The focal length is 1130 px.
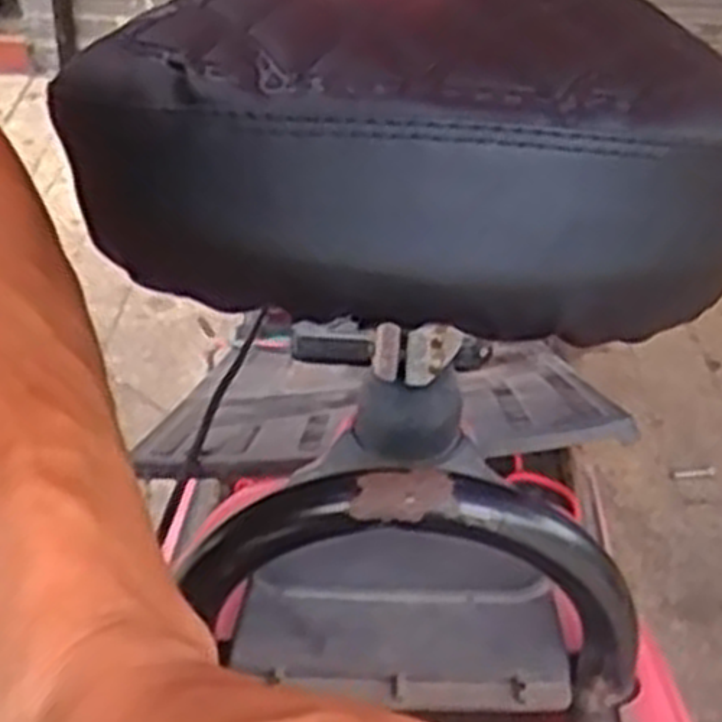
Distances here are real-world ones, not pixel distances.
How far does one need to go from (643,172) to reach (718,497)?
1078 millimetres

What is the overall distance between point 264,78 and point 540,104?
0.066 metres

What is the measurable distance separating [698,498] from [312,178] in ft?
3.619

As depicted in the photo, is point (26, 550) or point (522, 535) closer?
point (26, 550)

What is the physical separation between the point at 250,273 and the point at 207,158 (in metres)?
0.033

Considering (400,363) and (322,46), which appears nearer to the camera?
(322,46)

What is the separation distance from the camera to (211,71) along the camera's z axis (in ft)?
0.900

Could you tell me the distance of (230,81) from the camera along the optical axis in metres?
0.272

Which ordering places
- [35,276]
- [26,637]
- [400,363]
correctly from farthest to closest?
1. [400,363]
2. [35,276]
3. [26,637]

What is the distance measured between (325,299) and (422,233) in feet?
0.105

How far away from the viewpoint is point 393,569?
1.387 feet

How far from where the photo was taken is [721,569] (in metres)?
1.211

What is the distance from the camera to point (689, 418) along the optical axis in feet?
4.502

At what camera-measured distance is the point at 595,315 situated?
0.279 metres

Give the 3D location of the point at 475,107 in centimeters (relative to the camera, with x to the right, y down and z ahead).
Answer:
(2.7, -6.0, 26.2)

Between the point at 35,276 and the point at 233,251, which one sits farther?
the point at 35,276

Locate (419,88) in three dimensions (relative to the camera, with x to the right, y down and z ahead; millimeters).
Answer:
(14, -65, 264)

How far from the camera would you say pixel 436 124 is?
261mm

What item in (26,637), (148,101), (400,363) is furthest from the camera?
(400,363)

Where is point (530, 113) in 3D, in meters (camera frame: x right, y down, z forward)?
(0.040, -0.059, 0.262)

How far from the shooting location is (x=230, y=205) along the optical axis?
0.274 meters

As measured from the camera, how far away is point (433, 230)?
0.266m

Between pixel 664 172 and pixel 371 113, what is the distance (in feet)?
0.242
